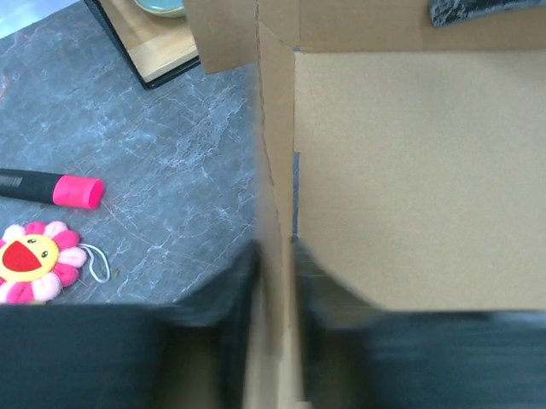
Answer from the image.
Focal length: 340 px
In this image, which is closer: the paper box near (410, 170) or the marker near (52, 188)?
the paper box

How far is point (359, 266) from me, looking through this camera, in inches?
approx. 6.8 inches

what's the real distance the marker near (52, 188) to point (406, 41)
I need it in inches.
approx. 11.1 inches

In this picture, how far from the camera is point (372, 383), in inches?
approx. 1.2 inches

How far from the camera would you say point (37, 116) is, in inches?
approx. 12.7 inches

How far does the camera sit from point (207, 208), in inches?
approx. 10.8 inches

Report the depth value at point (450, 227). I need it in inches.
approx. 6.9 inches

